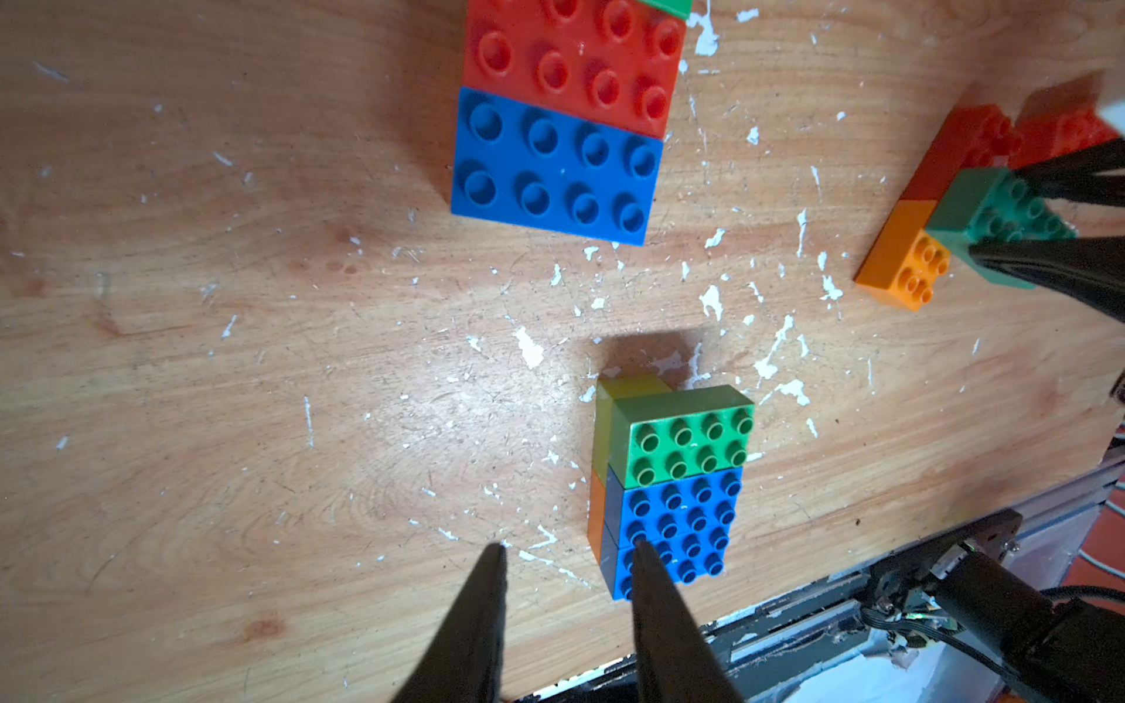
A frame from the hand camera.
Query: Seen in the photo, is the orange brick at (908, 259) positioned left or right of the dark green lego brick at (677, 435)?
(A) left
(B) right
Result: (B) right
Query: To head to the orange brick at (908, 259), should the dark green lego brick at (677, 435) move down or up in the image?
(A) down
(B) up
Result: (B) up
